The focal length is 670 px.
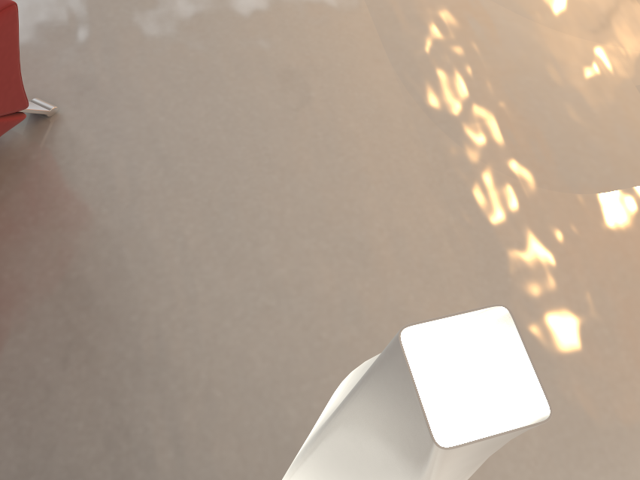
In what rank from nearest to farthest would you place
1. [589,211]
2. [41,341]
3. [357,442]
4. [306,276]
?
1. [357,442]
2. [41,341]
3. [306,276]
4. [589,211]

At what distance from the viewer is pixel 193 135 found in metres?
2.81

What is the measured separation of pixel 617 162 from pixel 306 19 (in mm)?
1580

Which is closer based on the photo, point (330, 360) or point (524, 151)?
point (330, 360)

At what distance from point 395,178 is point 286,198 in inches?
18.7

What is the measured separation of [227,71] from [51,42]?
785mm

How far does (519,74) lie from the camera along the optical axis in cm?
316

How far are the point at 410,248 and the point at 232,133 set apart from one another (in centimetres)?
90

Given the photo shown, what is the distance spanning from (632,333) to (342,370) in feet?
3.79

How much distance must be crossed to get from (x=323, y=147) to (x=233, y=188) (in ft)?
1.42

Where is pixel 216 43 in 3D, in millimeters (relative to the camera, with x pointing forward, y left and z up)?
(3062, 476, 901)

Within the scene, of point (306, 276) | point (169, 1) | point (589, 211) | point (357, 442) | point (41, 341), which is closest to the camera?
point (357, 442)

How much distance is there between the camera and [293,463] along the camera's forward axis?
0.91 meters

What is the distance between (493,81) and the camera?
3122 mm

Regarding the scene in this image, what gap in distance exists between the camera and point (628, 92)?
3177 mm

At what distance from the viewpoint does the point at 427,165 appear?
9.38 feet

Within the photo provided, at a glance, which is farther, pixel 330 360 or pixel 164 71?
pixel 164 71

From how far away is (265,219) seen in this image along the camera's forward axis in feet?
8.73

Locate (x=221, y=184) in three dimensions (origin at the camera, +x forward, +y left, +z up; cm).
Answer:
(272, 40, 22)

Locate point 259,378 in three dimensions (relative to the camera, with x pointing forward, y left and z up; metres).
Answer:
(2.36, 0.22, -0.49)

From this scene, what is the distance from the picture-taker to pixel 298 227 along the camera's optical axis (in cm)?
266

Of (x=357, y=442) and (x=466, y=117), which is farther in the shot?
(x=466, y=117)

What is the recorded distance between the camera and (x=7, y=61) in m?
2.28
